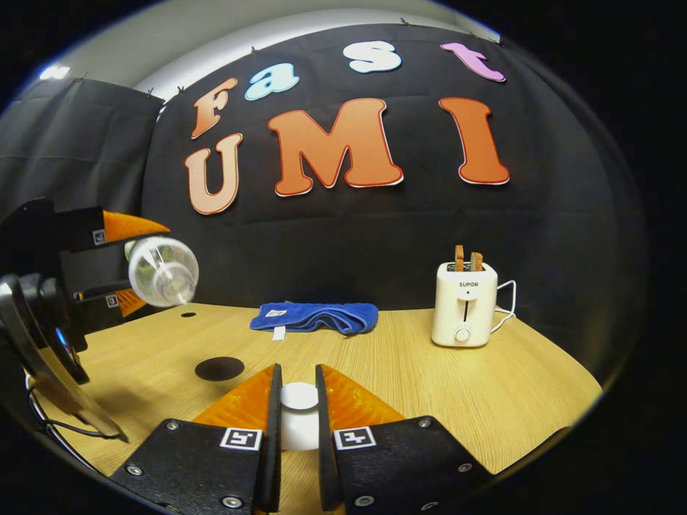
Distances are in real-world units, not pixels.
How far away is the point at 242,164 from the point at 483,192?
66.7 centimetres

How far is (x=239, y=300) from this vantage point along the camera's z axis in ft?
2.25

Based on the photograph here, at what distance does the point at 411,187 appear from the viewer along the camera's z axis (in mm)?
511

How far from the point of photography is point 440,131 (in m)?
0.46

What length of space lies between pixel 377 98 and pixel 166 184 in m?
0.85

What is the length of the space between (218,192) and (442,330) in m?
0.74

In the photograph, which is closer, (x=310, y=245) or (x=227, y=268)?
(x=310, y=245)

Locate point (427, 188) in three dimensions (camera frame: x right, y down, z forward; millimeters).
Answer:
(203, -180, 501)

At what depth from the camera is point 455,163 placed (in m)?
0.47

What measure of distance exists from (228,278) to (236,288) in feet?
0.15

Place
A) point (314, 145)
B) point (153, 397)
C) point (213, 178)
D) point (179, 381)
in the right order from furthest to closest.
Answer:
point (213, 178) → point (314, 145) → point (179, 381) → point (153, 397)

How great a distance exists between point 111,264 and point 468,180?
116.9 cm

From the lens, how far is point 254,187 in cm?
60.6

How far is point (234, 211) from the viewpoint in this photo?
632 mm

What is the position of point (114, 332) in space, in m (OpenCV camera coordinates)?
(-0.640, 0.250, 0.392)

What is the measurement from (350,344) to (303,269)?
0.884ft

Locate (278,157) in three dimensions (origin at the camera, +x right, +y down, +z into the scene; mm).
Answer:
(-167, -318, 578)

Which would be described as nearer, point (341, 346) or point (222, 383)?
point (222, 383)

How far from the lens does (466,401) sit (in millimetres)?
211

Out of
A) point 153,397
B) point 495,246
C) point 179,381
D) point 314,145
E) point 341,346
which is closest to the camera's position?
point 153,397

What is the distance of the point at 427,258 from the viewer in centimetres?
54.0

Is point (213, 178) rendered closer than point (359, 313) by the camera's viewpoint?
No

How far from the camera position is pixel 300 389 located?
11.3cm
